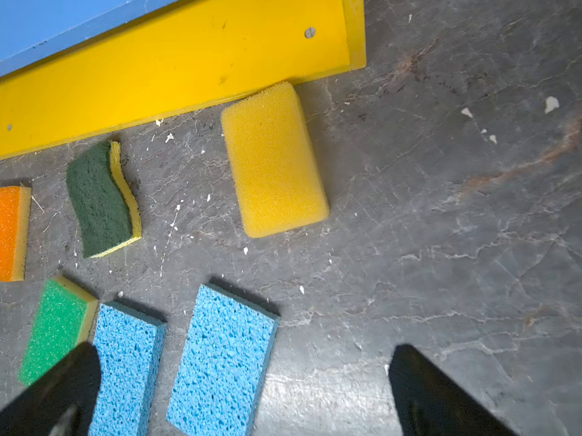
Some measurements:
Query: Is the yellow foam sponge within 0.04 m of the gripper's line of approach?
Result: yes
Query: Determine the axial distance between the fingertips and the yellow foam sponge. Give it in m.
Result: 0.175
